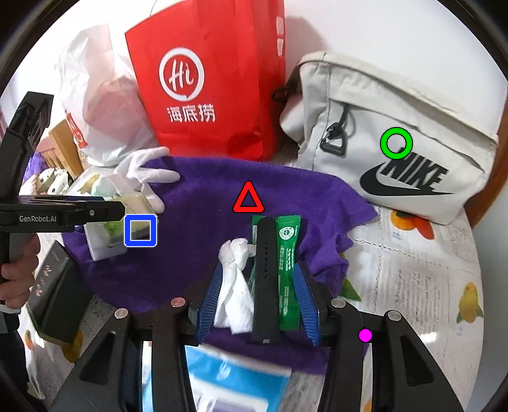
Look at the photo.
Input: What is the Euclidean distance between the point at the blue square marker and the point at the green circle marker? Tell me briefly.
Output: Roughly 31.0 centimeters.
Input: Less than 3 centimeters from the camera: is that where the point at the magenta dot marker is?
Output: No.
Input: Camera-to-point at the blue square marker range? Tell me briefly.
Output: Close to 19.9 centimeters.
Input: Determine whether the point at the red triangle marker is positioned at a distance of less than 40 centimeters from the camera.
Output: Yes.
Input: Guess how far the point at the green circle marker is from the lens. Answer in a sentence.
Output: The point at the green circle marker sits about 16.8 centimeters away.
